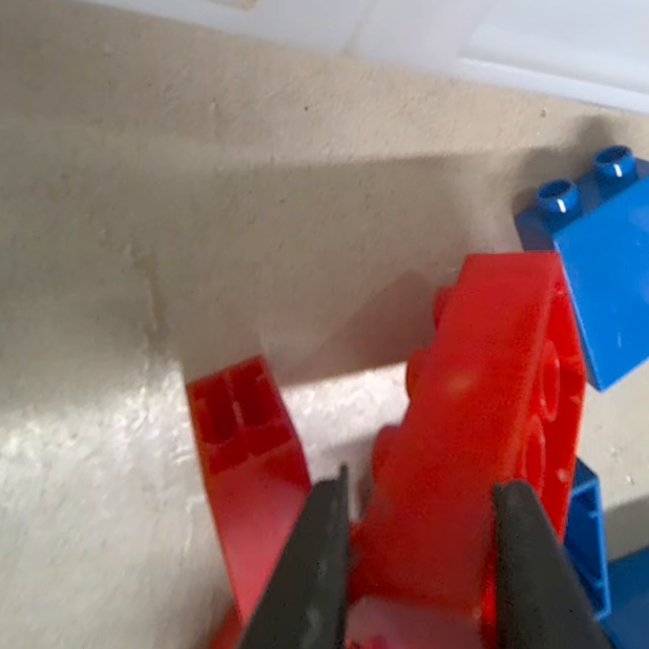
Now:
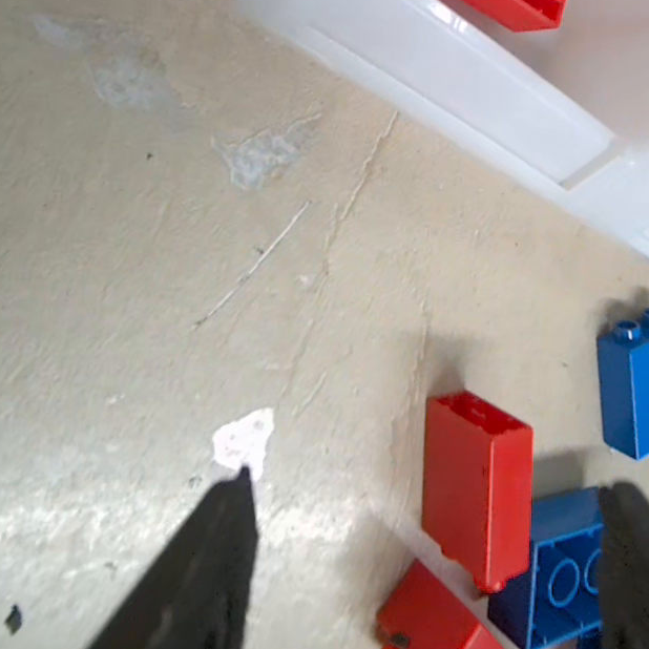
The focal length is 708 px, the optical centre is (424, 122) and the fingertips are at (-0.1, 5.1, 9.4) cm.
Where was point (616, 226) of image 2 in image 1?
[403, 49]
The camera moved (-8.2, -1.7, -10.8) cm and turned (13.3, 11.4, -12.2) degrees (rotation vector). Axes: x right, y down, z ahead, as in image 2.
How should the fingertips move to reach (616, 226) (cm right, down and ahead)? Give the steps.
In image 1: (403, 49)
Lens distortion: small
With the camera's turn undone = (403, 49) rotated by (-13.3, -11.4, 12.2) degrees = (258, 195)
Disparity in x = 258 - 616 = -358 px
Pixels from centre = 258 - 424 = -166 px
Depth = (focal length * move right - pixels from centre * move ahead) / disparity = (708 * (-8.2) - (-166) * (-10.8)) / (-358) = (-5805.6 - 1792.8) / (-358) = -7598.4 / (-358) = 21.2 cm
Right of the camera: about 5.8 cm
Down from the camera: about 2.9 cm
Offset = (right, down, depth) - fingertips = (5.8, 2.9, 21.2) - (-0.1, 5.1, 9.4) = (5.9, -2.2, 11.8) cm
If I closed now, would that point be between the fingertips? no
